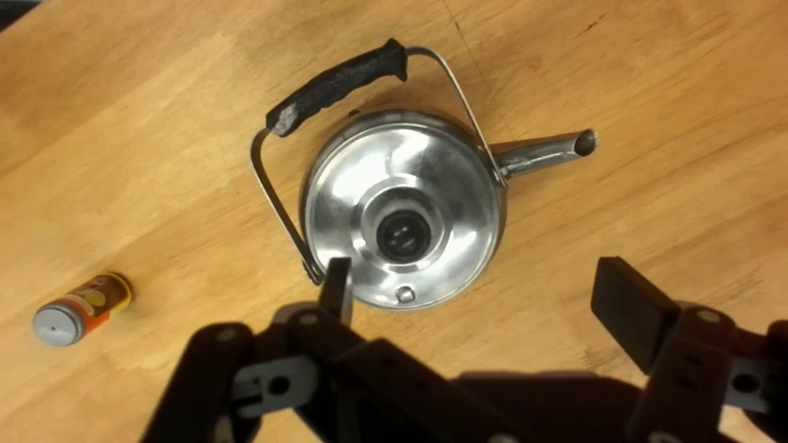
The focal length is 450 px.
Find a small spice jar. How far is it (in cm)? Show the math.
Position in the image: (86, 307)
Edge pixels: (71, 290), (93, 329)
Size in the image = √((93 − 71)² + (329 − 290)²) = 45 px
Actual size ≈ 2.7 cm
Distance = focal length × actual size ÷ size in the image = 450 × 2.7 ÷ 45 = 27.0 cm
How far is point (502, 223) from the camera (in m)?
0.227
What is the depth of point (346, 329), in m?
0.110
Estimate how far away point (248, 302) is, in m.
0.315
